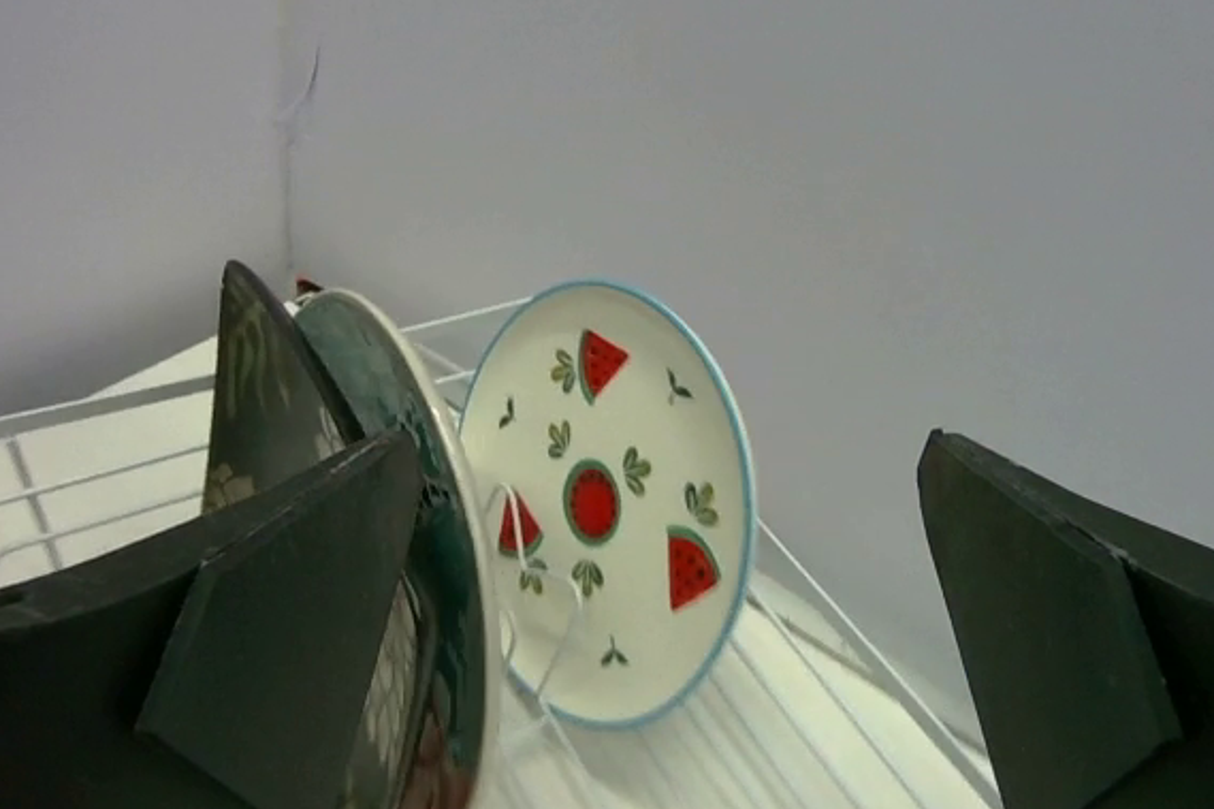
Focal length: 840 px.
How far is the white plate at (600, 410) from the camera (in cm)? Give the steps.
Real span ≈ 19.6 cm
Edges: (570, 285), (665, 710)
Apparent span = √((665 − 570)² + (710 − 285)²) = 435 px
Distance from the camera = focal length × real span / apparent span = 840 × 19.6 / 435 = 37.8 cm
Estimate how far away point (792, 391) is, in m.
0.456
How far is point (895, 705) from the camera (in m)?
0.464
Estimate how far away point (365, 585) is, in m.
0.127
